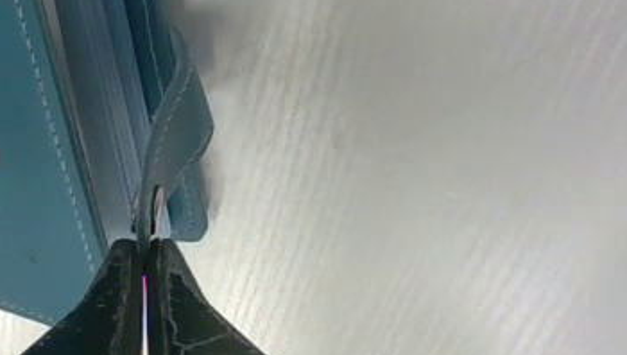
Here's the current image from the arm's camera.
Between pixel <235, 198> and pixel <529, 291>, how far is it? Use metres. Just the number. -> 0.083
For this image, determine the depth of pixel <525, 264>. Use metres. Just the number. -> 0.217
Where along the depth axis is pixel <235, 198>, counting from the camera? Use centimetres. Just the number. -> 20.3
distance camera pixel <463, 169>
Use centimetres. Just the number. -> 19.9
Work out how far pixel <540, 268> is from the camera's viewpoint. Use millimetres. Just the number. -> 218
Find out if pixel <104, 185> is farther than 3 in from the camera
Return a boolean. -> True
